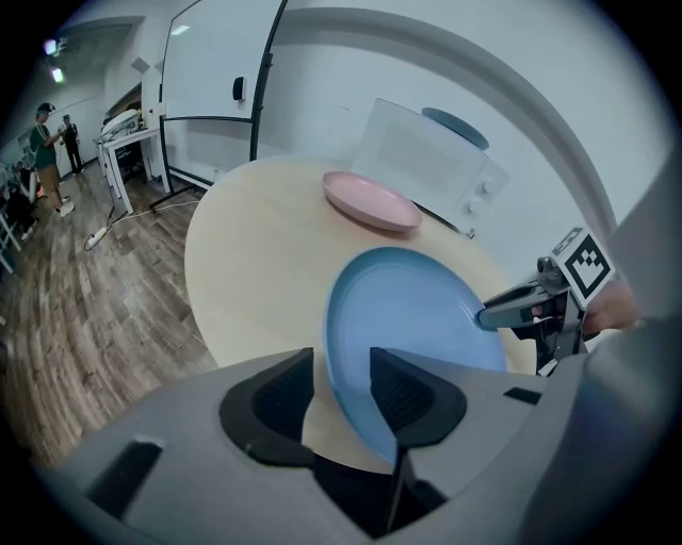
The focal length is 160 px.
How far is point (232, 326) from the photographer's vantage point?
0.405 feet

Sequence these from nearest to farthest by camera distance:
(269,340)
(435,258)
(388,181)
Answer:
(269,340), (435,258), (388,181)

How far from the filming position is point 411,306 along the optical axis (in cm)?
15.5

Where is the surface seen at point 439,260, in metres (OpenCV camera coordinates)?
(0.210, -0.022, 0.307)

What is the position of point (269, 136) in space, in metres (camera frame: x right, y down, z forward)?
(-0.458, -0.871, 0.812)

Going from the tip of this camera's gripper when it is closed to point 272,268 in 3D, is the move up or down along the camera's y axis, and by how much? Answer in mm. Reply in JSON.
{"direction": "up", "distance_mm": 56}

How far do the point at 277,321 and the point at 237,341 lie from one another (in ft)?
0.130

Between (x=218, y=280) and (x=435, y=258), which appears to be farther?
(x=435, y=258)

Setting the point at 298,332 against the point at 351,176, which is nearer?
the point at 298,332

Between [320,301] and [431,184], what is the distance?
18.84 inches

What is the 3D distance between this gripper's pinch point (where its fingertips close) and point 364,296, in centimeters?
4.9

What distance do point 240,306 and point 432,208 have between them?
55.1cm

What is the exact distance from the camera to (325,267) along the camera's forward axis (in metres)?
0.201

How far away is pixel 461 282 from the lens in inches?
6.94

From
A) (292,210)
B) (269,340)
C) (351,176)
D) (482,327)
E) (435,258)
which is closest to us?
(269,340)

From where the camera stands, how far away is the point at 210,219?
7.57 inches

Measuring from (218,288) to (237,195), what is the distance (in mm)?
200

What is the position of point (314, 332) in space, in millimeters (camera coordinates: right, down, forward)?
(-23, 58, 145)

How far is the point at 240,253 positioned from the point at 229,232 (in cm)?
4.6

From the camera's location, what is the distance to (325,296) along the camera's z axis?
0.572ft

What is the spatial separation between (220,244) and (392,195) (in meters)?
0.426

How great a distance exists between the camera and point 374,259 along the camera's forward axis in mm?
161

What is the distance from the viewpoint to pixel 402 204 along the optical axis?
401mm

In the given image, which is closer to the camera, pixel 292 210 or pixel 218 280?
pixel 218 280

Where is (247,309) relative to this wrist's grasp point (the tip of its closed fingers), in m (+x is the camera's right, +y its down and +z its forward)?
(-0.095, -0.017, 0.028)

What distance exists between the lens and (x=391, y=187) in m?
0.459

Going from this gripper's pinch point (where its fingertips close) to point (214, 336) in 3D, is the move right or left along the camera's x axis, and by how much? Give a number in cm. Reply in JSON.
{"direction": "left", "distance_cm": 11.5}
